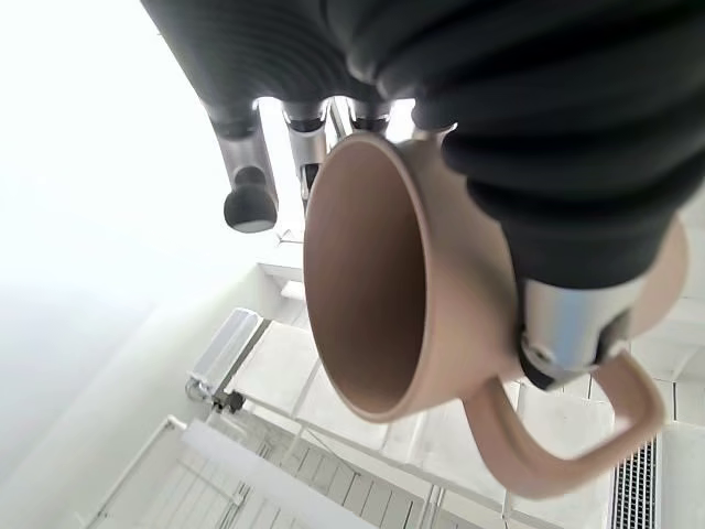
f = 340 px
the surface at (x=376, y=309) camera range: 154mm.
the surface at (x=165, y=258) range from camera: 1599mm.
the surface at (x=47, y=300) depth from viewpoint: 1227mm.
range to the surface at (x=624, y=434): 102mm.
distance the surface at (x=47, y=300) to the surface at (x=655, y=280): 1643mm.
